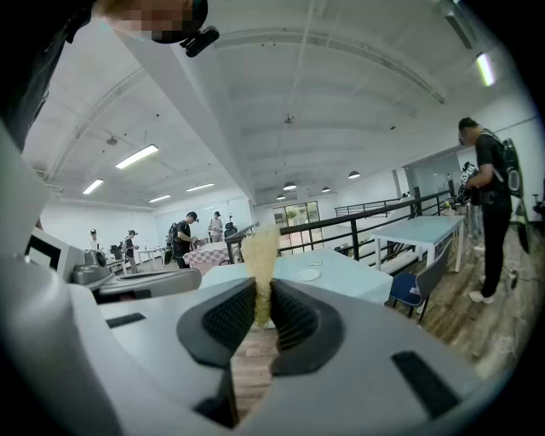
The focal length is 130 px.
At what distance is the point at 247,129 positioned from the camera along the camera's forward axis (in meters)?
2.89

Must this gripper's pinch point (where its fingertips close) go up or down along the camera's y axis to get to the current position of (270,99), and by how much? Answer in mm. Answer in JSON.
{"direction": "up", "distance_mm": 2429}

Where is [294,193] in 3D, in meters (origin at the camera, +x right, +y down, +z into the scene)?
(1.344, -1.123, 5.924)

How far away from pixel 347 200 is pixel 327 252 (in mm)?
5613

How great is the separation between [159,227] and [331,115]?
756.8 centimetres

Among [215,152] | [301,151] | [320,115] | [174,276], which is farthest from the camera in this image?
[301,151]

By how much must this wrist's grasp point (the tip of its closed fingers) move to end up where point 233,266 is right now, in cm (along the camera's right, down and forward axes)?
(-29.8, 41.2, 106.2)

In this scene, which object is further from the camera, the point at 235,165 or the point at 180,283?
the point at 235,165

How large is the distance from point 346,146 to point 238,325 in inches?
227.33

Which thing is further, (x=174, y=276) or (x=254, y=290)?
(x=174, y=276)

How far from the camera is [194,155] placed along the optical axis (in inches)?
132.25

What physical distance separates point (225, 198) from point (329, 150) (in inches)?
182.95

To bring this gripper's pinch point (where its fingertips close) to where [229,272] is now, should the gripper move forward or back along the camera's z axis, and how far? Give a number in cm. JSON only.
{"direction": "forward", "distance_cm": 90.1}

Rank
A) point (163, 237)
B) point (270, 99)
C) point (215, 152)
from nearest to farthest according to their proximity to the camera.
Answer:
point (215, 152), point (270, 99), point (163, 237)

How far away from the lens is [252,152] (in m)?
3.88

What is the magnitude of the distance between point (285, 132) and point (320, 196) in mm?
3652

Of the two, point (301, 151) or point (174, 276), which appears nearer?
point (174, 276)

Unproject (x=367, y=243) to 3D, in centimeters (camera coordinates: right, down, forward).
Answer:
(133.4, 33.6, 141.4)

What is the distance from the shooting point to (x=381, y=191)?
13.623 feet

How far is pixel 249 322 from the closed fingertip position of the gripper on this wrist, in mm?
40

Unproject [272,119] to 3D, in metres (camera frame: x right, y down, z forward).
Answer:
(0.156, -2.363, 2.666)

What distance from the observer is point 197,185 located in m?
5.04

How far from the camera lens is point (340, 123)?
2923 mm

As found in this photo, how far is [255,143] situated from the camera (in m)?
3.50

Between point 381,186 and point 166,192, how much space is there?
918.9 cm

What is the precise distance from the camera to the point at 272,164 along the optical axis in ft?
16.30

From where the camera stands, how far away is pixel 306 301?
0.07 meters
